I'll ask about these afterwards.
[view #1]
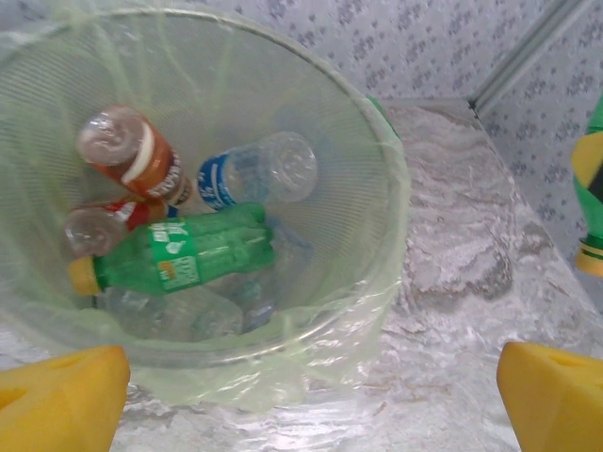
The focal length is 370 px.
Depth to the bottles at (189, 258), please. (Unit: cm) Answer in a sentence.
The depth of the bottles at (189, 258) is 29.1cm.

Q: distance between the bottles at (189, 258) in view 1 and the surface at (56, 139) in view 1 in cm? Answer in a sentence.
The segment joining the bottles at (189, 258) in view 1 and the surface at (56, 139) in view 1 has a length of 13.1cm.

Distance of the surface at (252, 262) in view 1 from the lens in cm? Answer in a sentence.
Relative to the camera, the surface at (252, 262) in view 1 sits at a depth of 32.2cm.

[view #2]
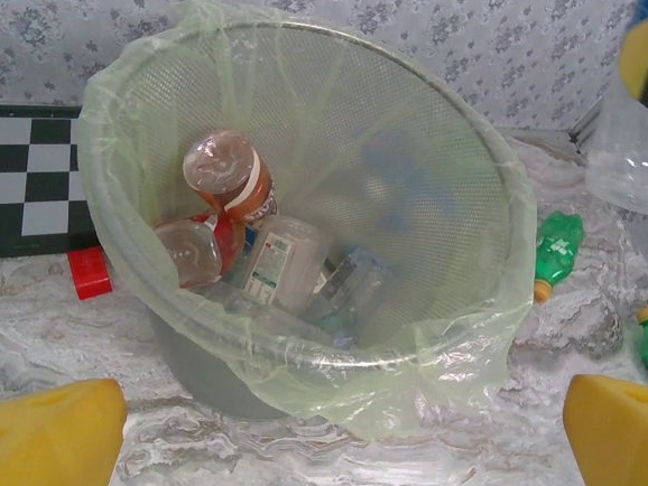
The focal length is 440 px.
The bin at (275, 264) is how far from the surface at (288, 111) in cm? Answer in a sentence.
In the real scene, the surface at (288, 111) and the bin at (275, 264) are separated by 13.6cm, point to point.

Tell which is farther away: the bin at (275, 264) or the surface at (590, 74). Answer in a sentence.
Given the bin at (275, 264) and the surface at (590, 74), the farther one from the lens is the surface at (590, 74).

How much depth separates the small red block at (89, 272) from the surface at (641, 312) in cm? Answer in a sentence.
The depth of the surface at (641, 312) exceeds that of the small red block at (89, 272) by 15.7cm.

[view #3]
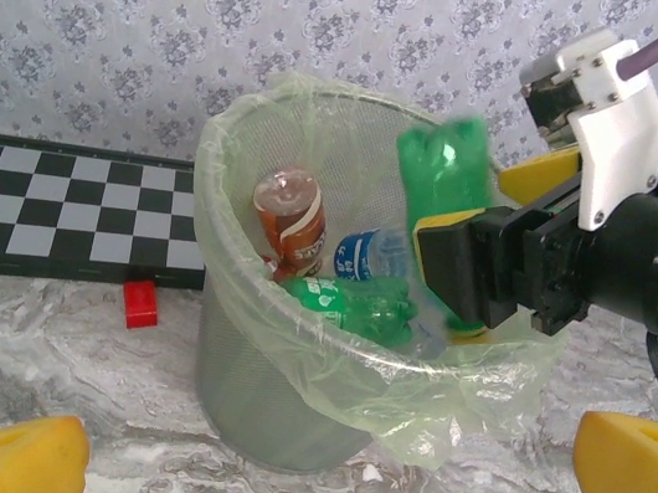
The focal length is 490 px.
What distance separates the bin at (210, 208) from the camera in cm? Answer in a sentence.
Relative to the camera, the bin at (210, 208) sits at a depth of 28.7cm.

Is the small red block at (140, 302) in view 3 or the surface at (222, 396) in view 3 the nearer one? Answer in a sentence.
Of the small red block at (140, 302) in view 3 and the surface at (222, 396) in view 3, the camera is closer to the surface at (222, 396) in view 3.

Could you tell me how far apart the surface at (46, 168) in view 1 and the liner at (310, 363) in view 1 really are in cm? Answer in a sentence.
The surface at (46, 168) in view 1 and the liner at (310, 363) in view 1 sit about 24.2cm from each other.

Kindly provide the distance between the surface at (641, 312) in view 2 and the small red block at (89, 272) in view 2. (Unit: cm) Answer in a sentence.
The distance of the surface at (641, 312) in view 2 from the small red block at (89, 272) in view 2 is about 72.0cm.

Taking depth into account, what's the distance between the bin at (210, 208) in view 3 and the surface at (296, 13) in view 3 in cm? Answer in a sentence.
Taking depth into account, the bin at (210, 208) in view 3 and the surface at (296, 13) in view 3 are 39.4cm apart.

